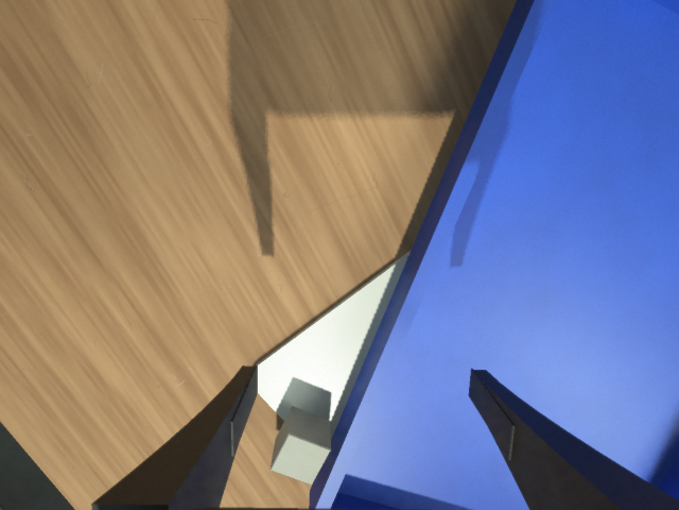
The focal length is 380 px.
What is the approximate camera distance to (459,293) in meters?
0.173

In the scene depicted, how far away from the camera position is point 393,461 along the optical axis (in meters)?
0.192

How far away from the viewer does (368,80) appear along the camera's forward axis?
0.514 feet

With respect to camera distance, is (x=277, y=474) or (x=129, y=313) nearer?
(x=129, y=313)

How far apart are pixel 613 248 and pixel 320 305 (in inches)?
5.26

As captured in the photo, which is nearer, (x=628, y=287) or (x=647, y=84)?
(x=647, y=84)

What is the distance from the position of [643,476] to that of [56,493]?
138.4 centimetres

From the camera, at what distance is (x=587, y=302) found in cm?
17.7

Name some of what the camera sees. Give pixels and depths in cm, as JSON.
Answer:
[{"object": "tray", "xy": [535, 271], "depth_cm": 17.2}, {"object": "block", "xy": [301, 445], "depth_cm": 16.8}]

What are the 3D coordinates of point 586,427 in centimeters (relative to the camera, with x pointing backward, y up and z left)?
(-19.3, -8.6, -12.4)

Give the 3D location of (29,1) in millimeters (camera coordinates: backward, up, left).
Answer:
(-145, 95, 117)

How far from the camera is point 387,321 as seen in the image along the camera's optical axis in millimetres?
168

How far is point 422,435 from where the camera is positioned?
0.190m

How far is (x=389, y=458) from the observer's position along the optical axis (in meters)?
0.192

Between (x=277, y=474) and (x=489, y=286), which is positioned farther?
(x=277, y=474)

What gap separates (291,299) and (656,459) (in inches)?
8.12

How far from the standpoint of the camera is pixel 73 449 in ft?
0.623

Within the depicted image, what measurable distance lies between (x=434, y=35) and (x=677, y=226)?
136 millimetres
